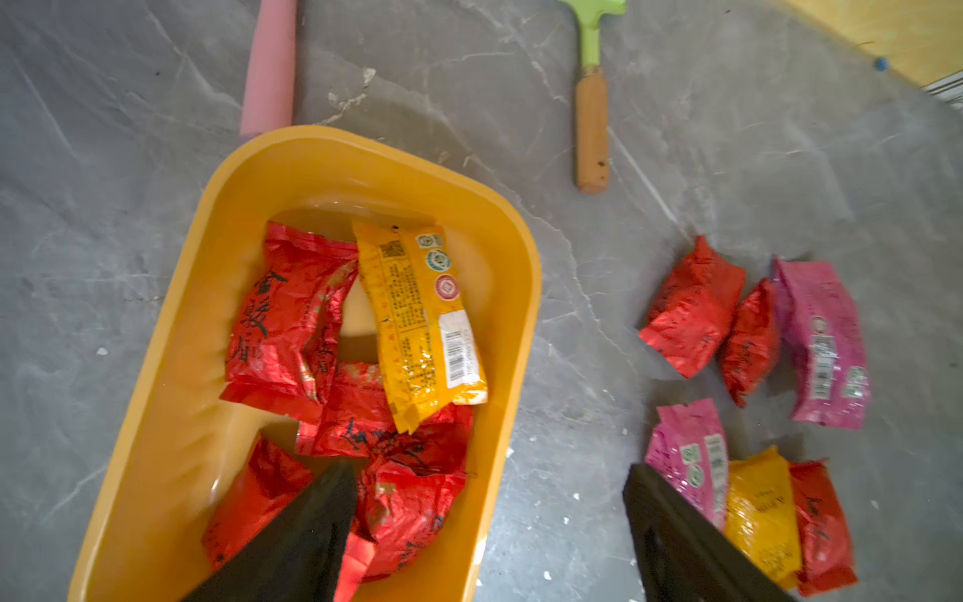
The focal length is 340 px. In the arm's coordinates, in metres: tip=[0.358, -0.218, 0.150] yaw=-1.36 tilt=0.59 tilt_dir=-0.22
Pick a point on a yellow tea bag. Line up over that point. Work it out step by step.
Yellow tea bag: at (433, 374)
Where the gripper would land: (437, 400)
Gap right in the picture ~ -0.002 m
Gap up in the picture ~ 0.013 m
Picture right, in the arm's axes = (cos(yaw), sin(yaw)) = (cos(-1.36), sin(-1.36)) = (0.209, -0.978)
Picture up, in the arm's axes = (-sin(yaw), cos(yaw)) = (0.978, 0.209)
Move = gap right * picture right + gap up * picture up = -0.002 * (0.209, -0.978) + 0.013 * (0.978, 0.209) = (0.012, 0.005) m
Goal = tip + move = (0.358, -0.218) + (0.012, 0.005) = (0.370, -0.213) m
Distance to move = sqrt(0.012**2 + 0.005**2) = 0.013 m
Lined up already (within 0.02 m)? 0.013 < 0.02, so yes
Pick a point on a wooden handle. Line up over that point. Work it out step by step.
Wooden handle: at (590, 93)
Where the gripper would land: (437, 400)
Gap right in the picture ~ 0.117 m
Gap up in the picture ~ 0.199 m
Picture right, in the arm's axes = (cos(yaw), sin(yaw)) = (cos(-1.36), sin(-1.36)) = (0.209, -0.978)
Picture up, in the arm's axes = (-sin(yaw), cos(yaw)) = (0.978, 0.209)
Move = gap right * picture right + gap up * picture up = 0.117 * (0.209, -0.978) + 0.199 * (0.978, 0.209) = (0.219, -0.073) m
Goal = tip + move = (0.358, -0.218) + (0.219, -0.073) = (0.577, -0.291) m
Distance to move = sqrt(0.219**2 + (-0.073)**2) = 0.231 m
Lined up already (within 0.02 m)? 0.231 >= 0.02, so no
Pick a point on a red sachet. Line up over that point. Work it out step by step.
Red sachet: at (693, 306)
Where the gripper would land: (437, 400)
Gap right in the picture ~ 0.197 m
Gap up in the picture ~ 0.049 m
Picture right, in the arm's axes = (cos(yaw), sin(yaw)) = (cos(-1.36), sin(-1.36)) = (0.209, -0.978)
Picture up, in the arm's axes = (-sin(yaw), cos(yaw)) = (0.978, 0.209)
Move = gap right * picture right + gap up * picture up = 0.197 * (0.209, -0.978) + 0.049 * (0.978, 0.209) = (0.089, -0.182) m
Goal = tip + move = (0.358, -0.218) + (0.089, -0.182) = (0.447, -0.400) m
Distance to move = sqrt(0.089**2 + (-0.182)**2) = 0.203 m
Lined up already (within 0.02 m)? 0.203 >= 0.02, so no
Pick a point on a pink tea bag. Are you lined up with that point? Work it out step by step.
Pink tea bag: at (817, 314)
Where the gripper would land: (437, 400)
Gap right in the picture ~ 0.324 m
Gap up in the picture ~ 0.042 m
Picture right, in the arm's axes = (cos(yaw), sin(yaw)) = (cos(-1.36), sin(-1.36)) = (0.209, -0.978)
Picture up, in the arm's axes = (-sin(yaw), cos(yaw)) = (0.978, 0.209)
Move = gap right * picture right + gap up * picture up = 0.324 * (0.209, -0.978) + 0.042 * (0.978, 0.209) = (0.109, -0.308) m
Goal = tip + move = (0.358, -0.218) + (0.109, -0.308) = (0.467, -0.526) m
Distance to move = sqrt(0.109**2 + (-0.308)**2) = 0.327 m
Lined up (within 0.02 m)? 0.327 >= 0.02, so no
